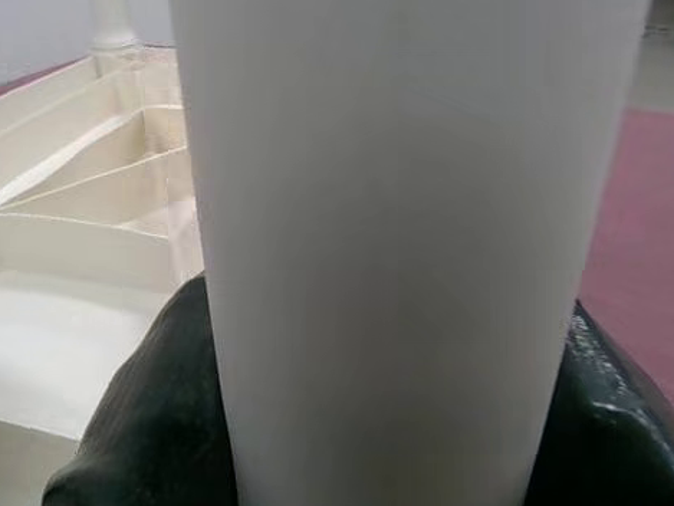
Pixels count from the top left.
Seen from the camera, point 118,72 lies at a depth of 16.3 inches.
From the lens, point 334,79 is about 2.1 inches away.
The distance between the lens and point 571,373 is 2.4 inches.
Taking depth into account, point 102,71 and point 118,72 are 0.5 inches apart.
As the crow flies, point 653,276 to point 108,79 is 14.0 inches.
